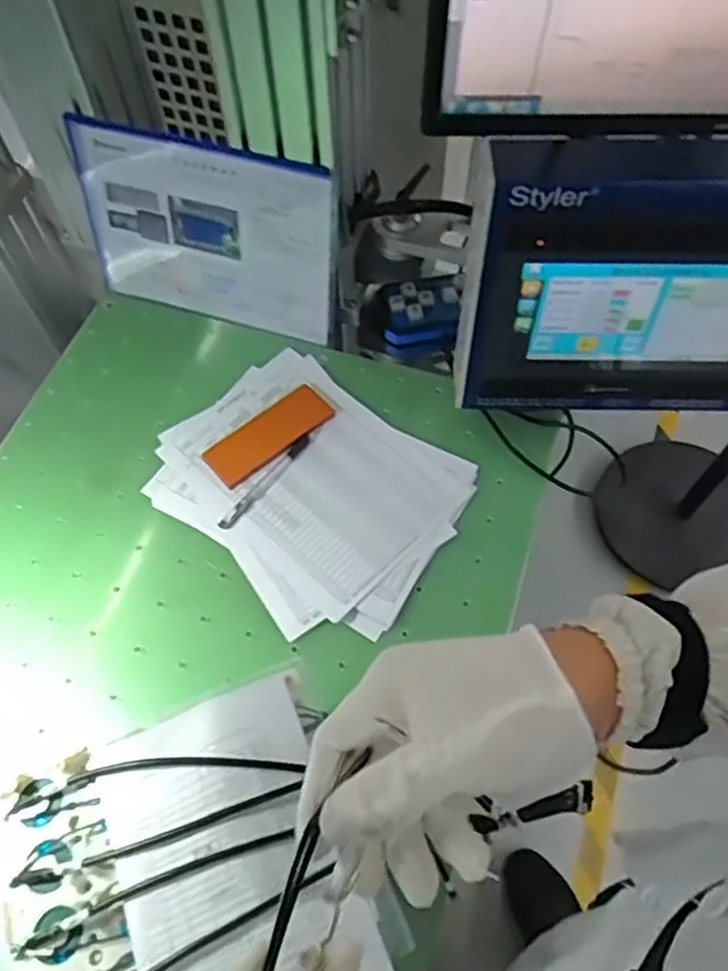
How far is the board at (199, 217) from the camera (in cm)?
83.5
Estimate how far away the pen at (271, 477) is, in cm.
78.2
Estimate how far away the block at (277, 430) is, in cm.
80.4
